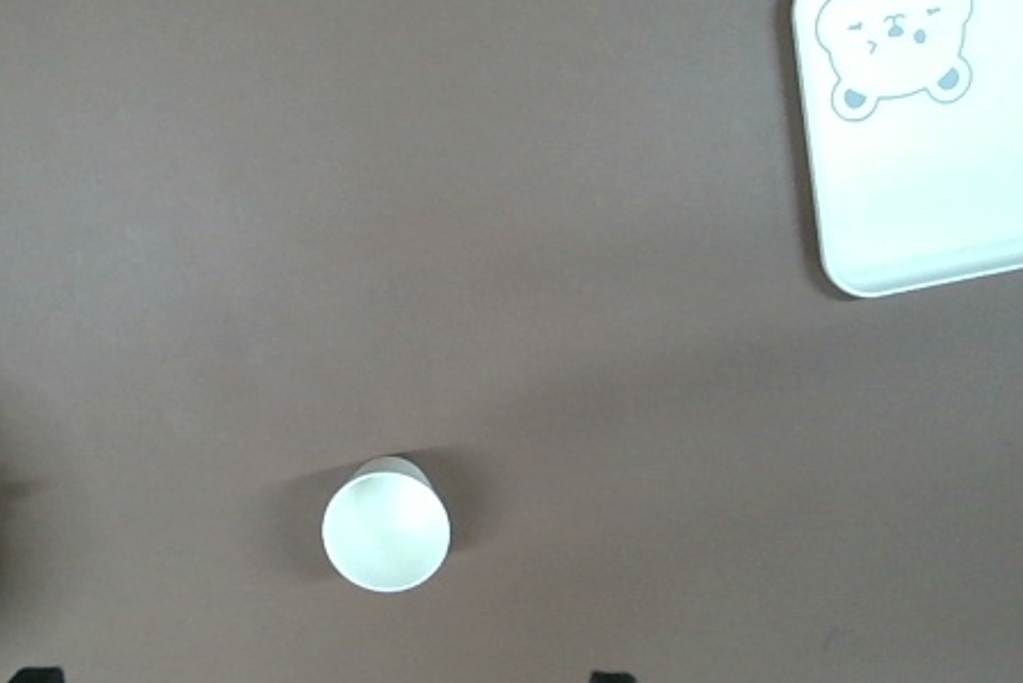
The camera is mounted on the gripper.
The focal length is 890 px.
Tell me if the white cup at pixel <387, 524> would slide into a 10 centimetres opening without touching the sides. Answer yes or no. yes
